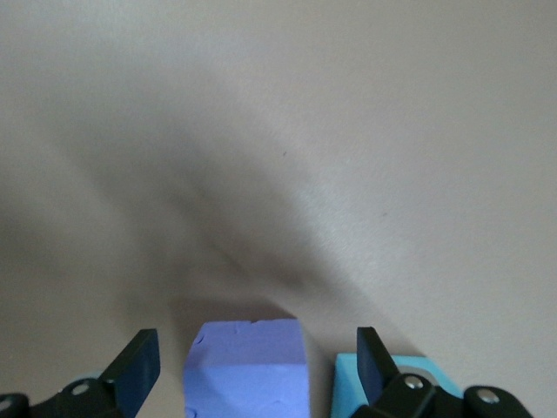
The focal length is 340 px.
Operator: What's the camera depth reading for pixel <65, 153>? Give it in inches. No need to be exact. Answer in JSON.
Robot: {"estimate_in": 8}
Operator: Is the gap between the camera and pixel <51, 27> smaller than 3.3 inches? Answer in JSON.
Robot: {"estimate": false}
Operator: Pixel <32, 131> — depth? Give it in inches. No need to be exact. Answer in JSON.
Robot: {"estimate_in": 8}
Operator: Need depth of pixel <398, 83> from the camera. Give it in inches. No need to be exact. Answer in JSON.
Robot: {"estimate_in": 8}
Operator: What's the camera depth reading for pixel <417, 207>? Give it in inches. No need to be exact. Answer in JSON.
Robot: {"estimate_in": 8}
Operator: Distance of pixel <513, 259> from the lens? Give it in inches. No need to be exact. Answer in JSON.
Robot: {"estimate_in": 8}
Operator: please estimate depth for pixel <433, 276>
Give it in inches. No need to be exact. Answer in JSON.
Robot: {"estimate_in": 8}
